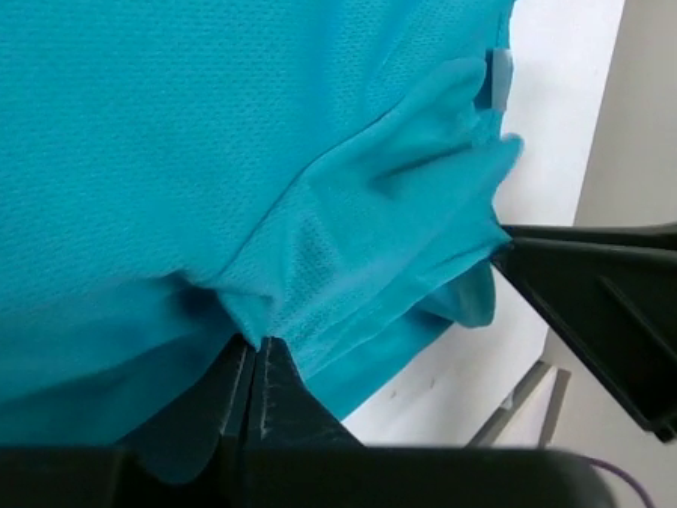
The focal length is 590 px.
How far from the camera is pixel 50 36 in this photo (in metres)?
0.09

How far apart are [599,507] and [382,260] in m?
0.14

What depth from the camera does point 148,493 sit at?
41mm

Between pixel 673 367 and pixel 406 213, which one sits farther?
pixel 673 367

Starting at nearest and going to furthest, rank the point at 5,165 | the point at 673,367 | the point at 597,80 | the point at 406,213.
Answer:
the point at 5,165 < the point at 406,213 < the point at 673,367 < the point at 597,80

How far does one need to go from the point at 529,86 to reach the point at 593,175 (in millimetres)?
258

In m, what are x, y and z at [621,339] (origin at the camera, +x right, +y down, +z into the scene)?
(0.106, 0.033, 0.231)

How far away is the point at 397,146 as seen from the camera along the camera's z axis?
0.18m

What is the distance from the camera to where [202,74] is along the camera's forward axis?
0.372 feet

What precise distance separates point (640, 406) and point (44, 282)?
0.718 ft

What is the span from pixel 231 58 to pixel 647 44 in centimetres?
52.0

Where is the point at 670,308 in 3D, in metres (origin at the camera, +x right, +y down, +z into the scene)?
(0.120, 0.020, 0.226)

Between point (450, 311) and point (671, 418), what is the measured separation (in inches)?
3.46

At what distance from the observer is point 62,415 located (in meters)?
0.11

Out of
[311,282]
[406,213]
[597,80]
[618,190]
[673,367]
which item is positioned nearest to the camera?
[311,282]

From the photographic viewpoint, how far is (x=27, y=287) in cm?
9.2

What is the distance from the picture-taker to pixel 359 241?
0.17 metres

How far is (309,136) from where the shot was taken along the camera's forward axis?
0.471 feet

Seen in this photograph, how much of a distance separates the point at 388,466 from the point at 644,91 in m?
0.59

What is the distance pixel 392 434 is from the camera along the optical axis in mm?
298

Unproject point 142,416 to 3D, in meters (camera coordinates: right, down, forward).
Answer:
(-0.045, 0.038, 0.131)

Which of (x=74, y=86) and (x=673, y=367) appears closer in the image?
(x=74, y=86)

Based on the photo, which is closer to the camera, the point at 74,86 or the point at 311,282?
the point at 74,86
